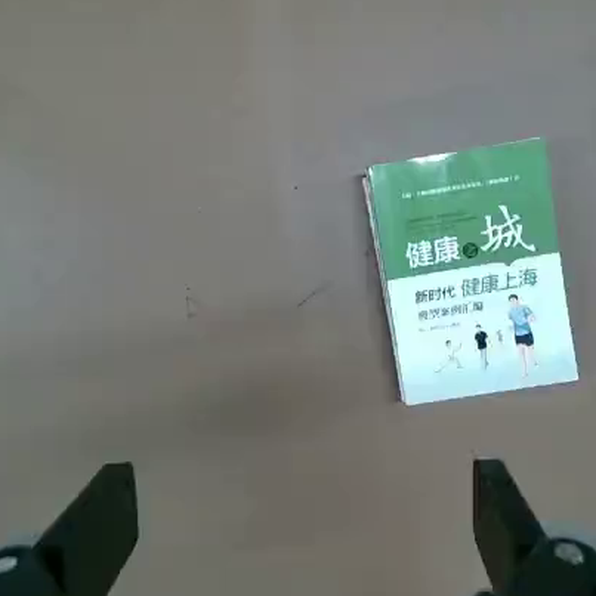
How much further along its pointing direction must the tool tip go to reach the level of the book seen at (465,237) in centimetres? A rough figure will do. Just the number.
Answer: 41
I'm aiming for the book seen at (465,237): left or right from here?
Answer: right
